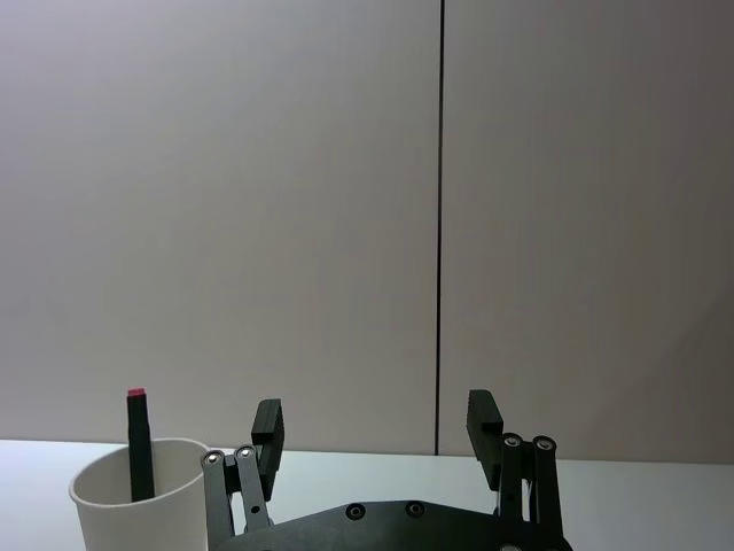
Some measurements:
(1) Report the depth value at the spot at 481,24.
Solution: around 18.2 inches
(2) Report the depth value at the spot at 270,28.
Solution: around 19.2 inches
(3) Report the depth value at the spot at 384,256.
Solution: around 20.2 inches
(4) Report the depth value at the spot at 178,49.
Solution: around 19.7 inches
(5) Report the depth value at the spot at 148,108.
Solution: around 20.3 inches
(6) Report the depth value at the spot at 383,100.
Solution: around 19.1 inches
